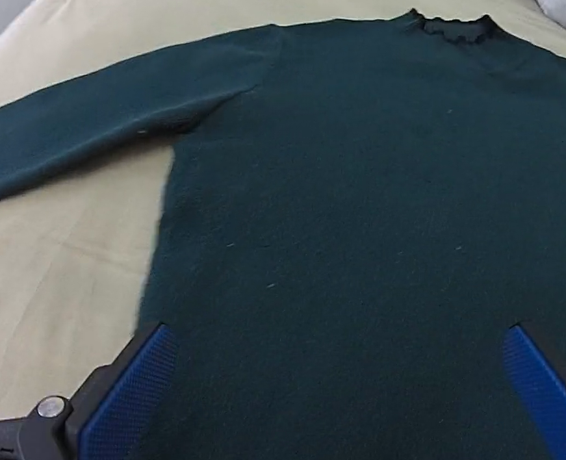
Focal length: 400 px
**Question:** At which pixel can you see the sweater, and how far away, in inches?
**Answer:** (401,224), 8.3in

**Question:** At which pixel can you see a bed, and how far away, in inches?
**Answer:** (12,308), 6.9in

